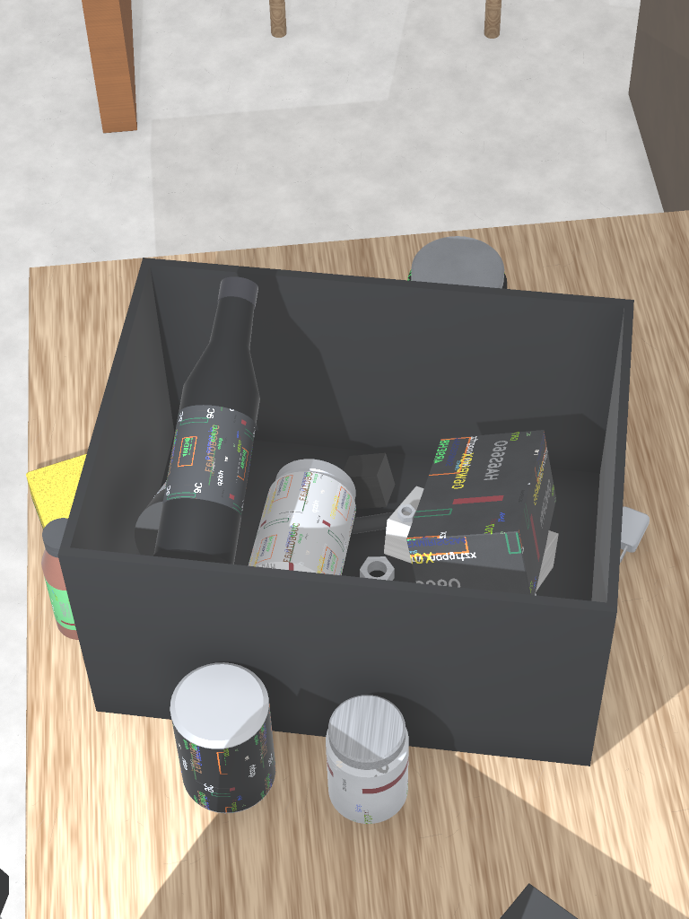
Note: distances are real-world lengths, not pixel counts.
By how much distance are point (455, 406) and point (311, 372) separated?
12.8cm

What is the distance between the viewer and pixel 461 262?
159.9 cm

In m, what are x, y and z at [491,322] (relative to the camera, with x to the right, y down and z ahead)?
(0.120, -0.112, 1.492)

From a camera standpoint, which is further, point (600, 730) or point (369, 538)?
point (369, 538)

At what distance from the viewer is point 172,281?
1.506m

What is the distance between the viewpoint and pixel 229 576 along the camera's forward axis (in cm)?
130.7

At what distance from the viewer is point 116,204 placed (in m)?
3.009

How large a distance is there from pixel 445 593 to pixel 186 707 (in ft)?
0.728

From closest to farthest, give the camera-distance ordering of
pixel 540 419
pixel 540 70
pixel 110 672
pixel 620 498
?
pixel 620 498
pixel 110 672
pixel 540 419
pixel 540 70

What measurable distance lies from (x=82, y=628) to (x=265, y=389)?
0.310m

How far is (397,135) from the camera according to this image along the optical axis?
3099 millimetres

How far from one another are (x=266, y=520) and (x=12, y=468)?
1.243 meters

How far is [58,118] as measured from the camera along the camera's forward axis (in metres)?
3.142

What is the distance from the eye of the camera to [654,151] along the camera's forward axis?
117.85 inches

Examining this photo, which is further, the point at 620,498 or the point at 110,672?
the point at 110,672

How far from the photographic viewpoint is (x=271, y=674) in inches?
55.33

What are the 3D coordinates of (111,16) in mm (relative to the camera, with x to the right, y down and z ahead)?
(-372, -707, 2924)
